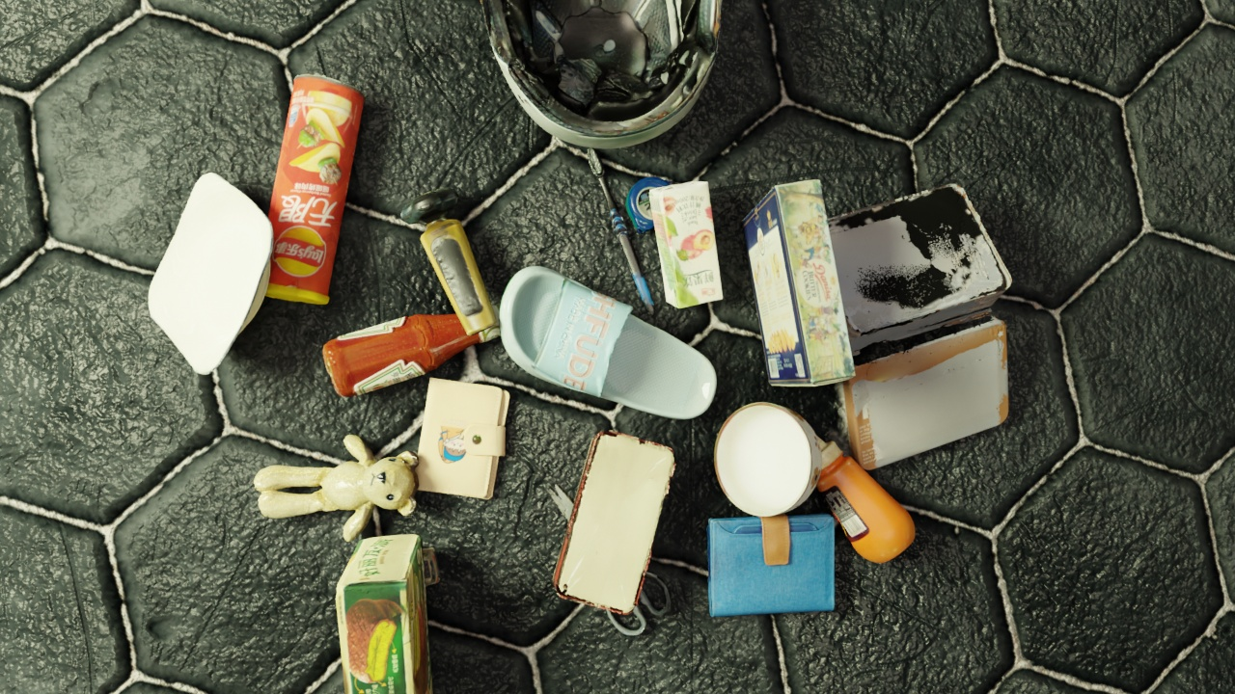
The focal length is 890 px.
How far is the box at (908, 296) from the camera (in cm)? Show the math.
Opposite edges: (915, 193), (927, 451)
Real size across the view ≈ 26.6 cm
Size in pixels = sqrt((927 - 915)^2 + (451 - 193)^2) = 258 px
Distance from the camera = focal length * real size / size in pixels = 890 * 26.6 / 258 = 91.8 cm
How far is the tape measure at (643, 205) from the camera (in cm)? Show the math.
Opposite edges: (659, 177), (637, 232)
Real size across the view ≈ 6.3 cm
Size in pixels = sqrt((659 - 637)^2 + (232 - 177)^2) = 59 px
Distance from the camera = focal length * real size / size in pixels = 890 * 6.3 / 59 = 95.0 cm
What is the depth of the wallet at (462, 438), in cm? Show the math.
Opposite edges: (469, 382), (454, 495)
Real size across the view ≈ 11.5 cm
Size in pixels = sqrt((469 - 454)^2 + (495 - 382)^2) = 114 px
Distance from the camera = focal length * real size / size in pixels = 890 * 11.5 / 114 = 89.8 cm
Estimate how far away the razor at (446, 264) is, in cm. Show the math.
Opposite edges: (420, 196), (499, 335)
Real size across the view ≈ 15.7 cm
Size in pixels = sqrt((499 - 420)^2 + (335 - 196)^2) = 160 px
Distance from the camera = focal length * real size / size in pixels = 890 * 15.7 / 160 = 87.3 cm
